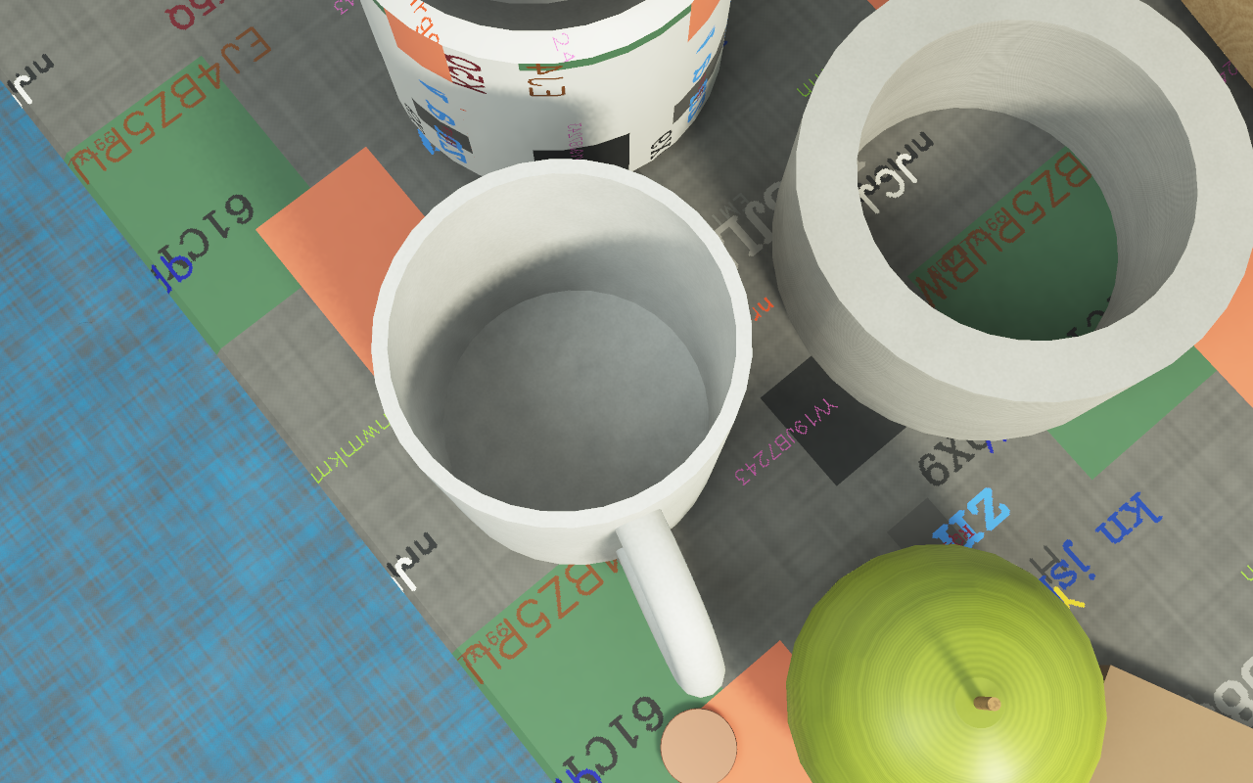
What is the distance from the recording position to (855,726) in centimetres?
26.2

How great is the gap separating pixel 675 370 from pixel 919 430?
2.47 inches

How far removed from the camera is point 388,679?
3.318 feet

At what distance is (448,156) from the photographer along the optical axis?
337 millimetres

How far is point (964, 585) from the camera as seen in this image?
268 mm

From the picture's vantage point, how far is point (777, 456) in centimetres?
32.8

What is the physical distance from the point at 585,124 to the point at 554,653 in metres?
0.13

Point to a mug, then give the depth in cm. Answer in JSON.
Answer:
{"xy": [572, 374], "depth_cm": 32.8}

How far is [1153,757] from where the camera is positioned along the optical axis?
30.6cm

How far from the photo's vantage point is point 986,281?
338 mm

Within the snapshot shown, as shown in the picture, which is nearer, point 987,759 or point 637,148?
point 987,759

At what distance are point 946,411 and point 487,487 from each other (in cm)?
11.1

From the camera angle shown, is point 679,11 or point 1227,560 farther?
point 1227,560

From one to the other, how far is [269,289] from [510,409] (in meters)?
0.07

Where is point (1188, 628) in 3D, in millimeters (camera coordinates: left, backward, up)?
(-137, -320, -58)

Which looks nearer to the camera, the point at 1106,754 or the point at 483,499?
the point at 483,499

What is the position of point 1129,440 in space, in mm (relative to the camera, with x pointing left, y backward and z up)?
(-126, -330, -12)

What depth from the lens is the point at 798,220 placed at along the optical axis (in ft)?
0.97
